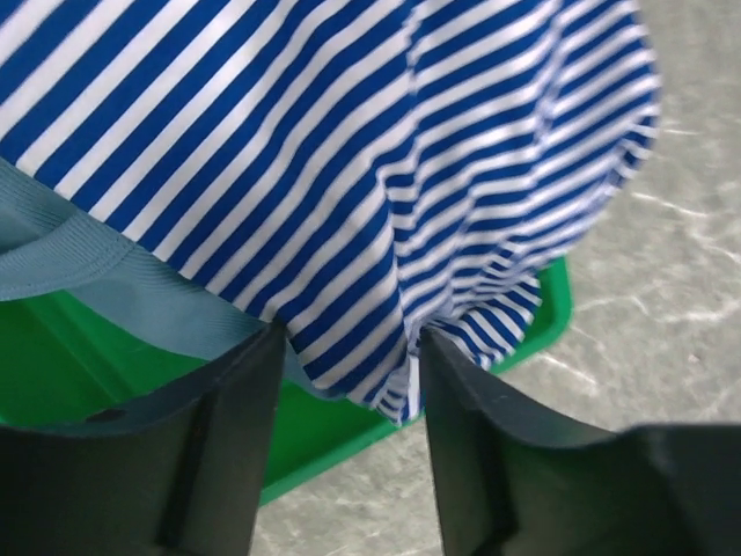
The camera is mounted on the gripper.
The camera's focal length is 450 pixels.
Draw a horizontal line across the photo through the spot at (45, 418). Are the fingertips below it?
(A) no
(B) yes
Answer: (A) no
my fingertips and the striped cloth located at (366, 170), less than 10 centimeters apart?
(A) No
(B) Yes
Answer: (B) Yes
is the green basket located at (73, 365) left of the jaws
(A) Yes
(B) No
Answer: (A) Yes
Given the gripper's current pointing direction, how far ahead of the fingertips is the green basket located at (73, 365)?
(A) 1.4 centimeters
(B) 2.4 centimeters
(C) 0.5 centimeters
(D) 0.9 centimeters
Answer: (B) 2.4 centimeters
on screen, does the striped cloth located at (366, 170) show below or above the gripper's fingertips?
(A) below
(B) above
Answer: (B) above
